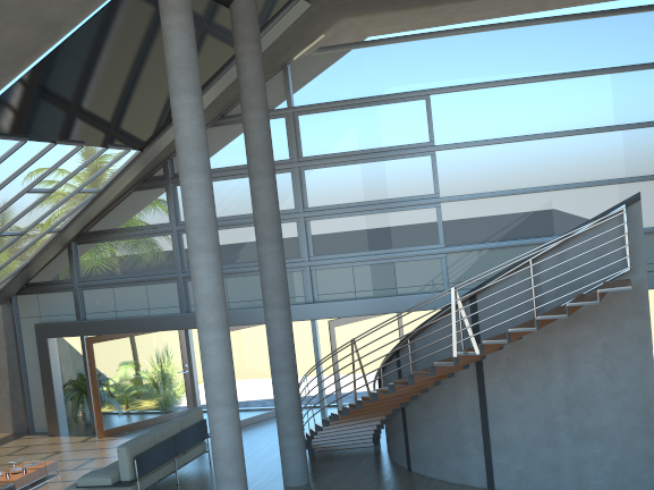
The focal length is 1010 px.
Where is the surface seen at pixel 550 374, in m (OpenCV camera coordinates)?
(2.75, 1.60, 12.22)

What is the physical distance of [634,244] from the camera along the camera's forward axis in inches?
462

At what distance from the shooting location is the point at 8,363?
20992 mm

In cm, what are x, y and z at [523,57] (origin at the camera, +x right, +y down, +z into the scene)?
(334, -319, 1722)

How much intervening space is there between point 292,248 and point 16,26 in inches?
309

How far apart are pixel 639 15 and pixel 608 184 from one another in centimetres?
287

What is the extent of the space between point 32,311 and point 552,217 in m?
10.6

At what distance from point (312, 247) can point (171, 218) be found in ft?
9.20

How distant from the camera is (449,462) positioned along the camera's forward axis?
527 inches

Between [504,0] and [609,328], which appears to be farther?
[504,0]

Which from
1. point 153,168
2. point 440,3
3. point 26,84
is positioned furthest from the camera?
point 153,168

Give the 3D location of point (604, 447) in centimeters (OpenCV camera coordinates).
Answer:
(337, 245, 1197)

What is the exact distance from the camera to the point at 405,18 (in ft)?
59.4

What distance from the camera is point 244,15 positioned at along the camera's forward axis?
1401 cm

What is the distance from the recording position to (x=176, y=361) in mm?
20741

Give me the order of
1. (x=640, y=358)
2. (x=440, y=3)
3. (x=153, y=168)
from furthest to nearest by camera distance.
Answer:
(x=153, y=168) → (x=440, y=3) → (x=640, y=358)

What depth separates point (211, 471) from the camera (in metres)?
15.6

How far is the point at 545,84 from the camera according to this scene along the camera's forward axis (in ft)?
56.3

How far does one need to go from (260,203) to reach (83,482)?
4.53m

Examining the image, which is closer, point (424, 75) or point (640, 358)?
point (640, 358)

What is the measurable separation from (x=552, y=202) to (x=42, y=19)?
9.24 meters

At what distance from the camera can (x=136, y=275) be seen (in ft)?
63.5
